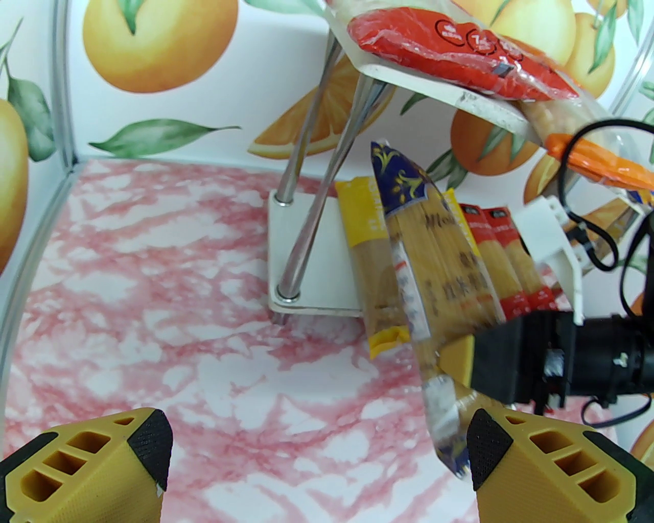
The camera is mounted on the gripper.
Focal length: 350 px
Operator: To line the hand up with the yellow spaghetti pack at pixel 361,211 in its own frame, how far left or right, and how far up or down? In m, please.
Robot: right 0.085, then down 0.071
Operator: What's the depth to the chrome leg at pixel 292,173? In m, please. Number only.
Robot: 0.448
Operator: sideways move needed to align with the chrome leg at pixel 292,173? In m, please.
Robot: left 0.012
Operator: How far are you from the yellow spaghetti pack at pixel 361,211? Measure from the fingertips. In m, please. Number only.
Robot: 0.412
